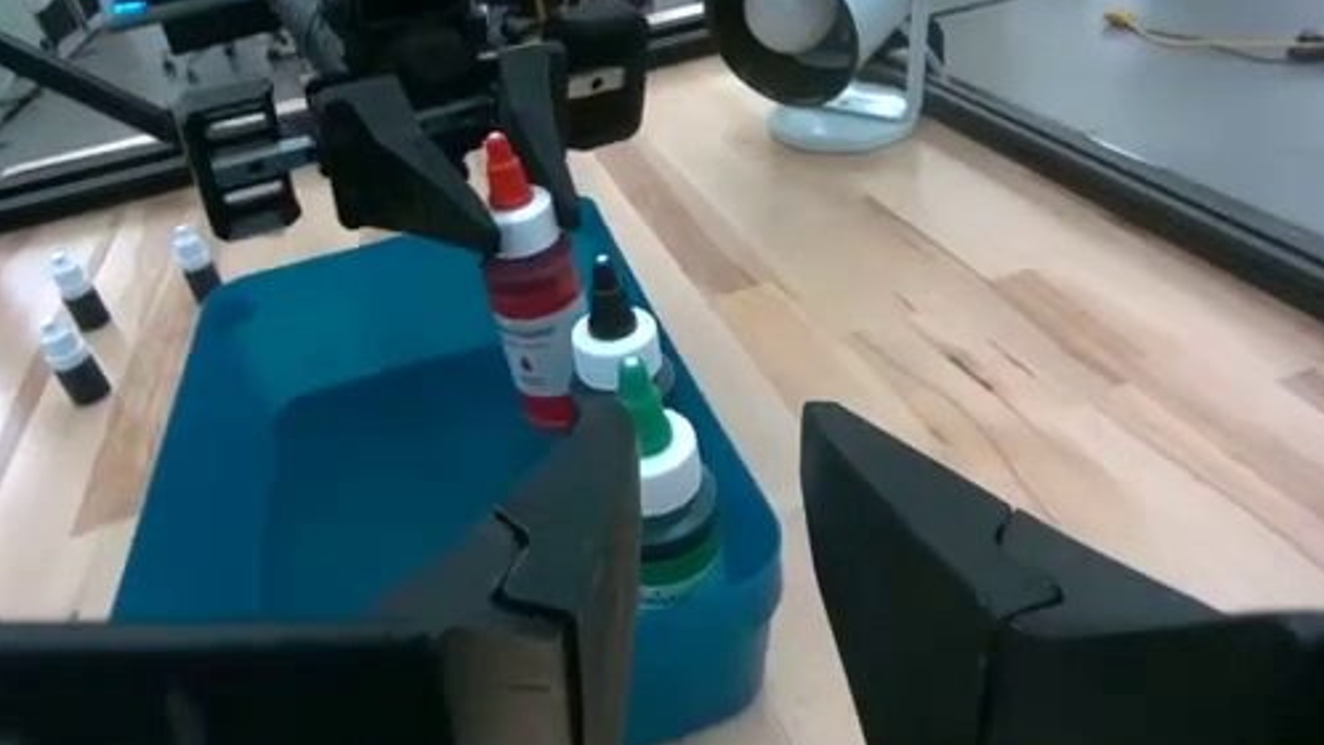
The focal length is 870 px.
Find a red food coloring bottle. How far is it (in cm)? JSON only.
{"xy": [533, 275], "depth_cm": 29.8}
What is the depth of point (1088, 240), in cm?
45.1
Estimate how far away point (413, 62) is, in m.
0.330
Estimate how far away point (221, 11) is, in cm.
107.7
